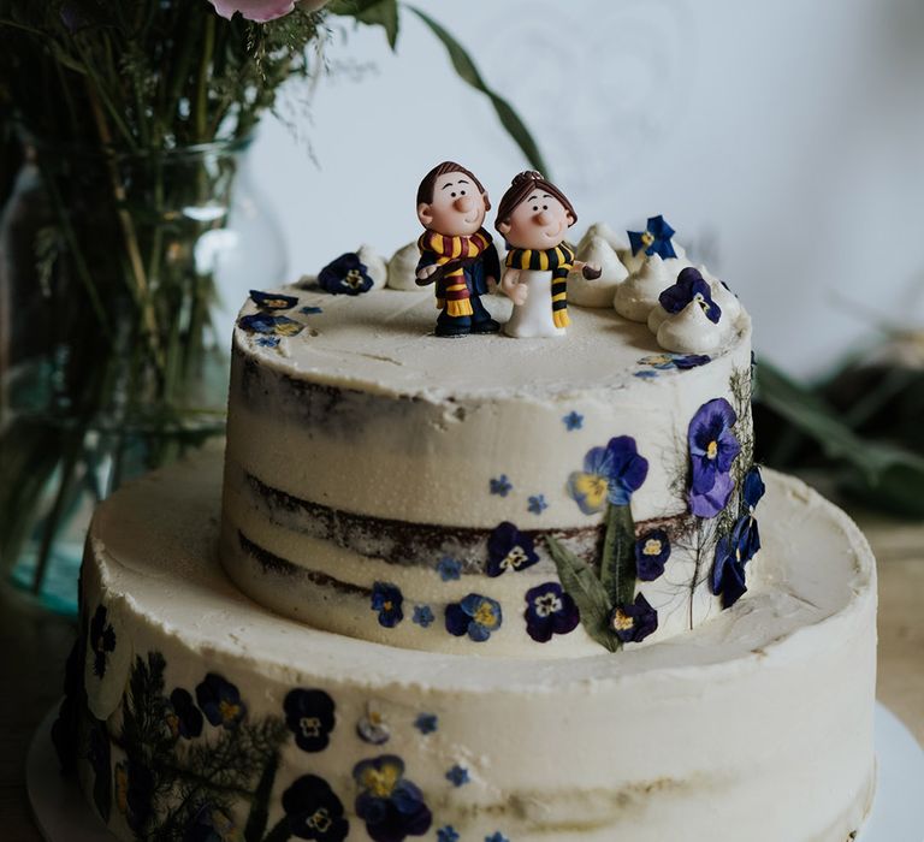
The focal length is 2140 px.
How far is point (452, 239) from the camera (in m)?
0.70
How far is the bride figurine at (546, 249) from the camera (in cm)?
69.5
